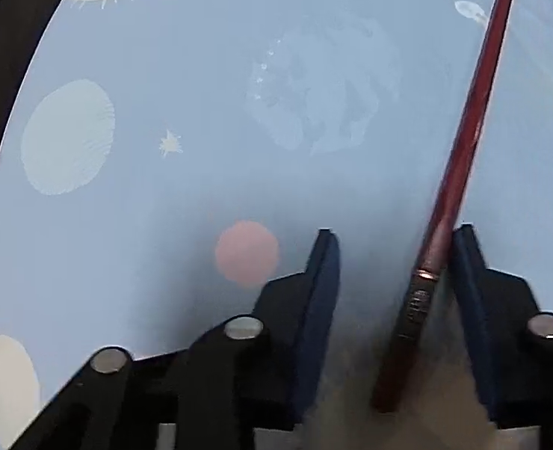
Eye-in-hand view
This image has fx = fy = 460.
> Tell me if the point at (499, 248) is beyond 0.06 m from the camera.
Yes
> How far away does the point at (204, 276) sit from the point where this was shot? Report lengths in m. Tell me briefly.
0.139 m.
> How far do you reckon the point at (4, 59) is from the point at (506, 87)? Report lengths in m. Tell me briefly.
Close to 0.234 m.
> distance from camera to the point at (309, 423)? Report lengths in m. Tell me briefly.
The depth is 0.122 m.
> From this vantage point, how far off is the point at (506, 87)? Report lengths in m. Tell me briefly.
Depth: 0.130 m.
